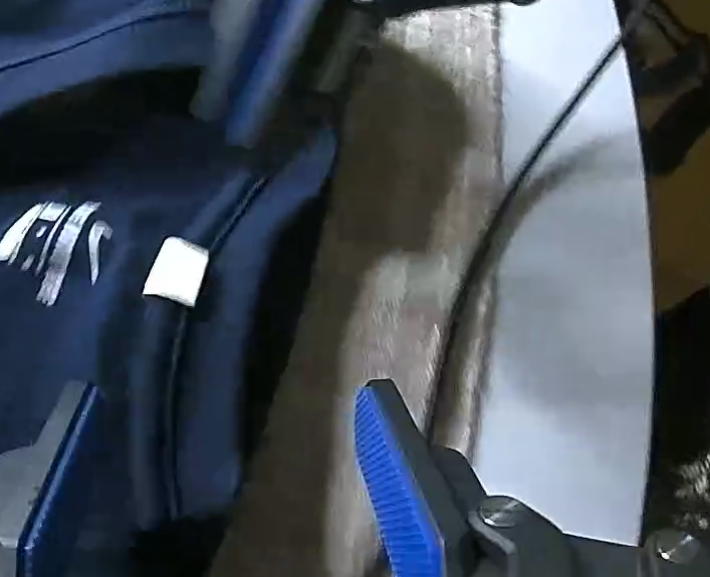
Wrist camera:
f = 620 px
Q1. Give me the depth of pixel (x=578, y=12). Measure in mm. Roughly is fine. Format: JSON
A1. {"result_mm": 215}

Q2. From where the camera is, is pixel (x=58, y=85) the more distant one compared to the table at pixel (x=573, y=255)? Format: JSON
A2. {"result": false}

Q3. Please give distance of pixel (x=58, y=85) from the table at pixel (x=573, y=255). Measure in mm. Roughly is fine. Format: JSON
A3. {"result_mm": 151}

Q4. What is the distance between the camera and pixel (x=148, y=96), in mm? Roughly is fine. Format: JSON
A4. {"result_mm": 143}

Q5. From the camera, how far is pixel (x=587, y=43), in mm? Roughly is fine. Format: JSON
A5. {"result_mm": 210}

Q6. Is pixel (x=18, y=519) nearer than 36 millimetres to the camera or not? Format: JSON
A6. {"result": false}

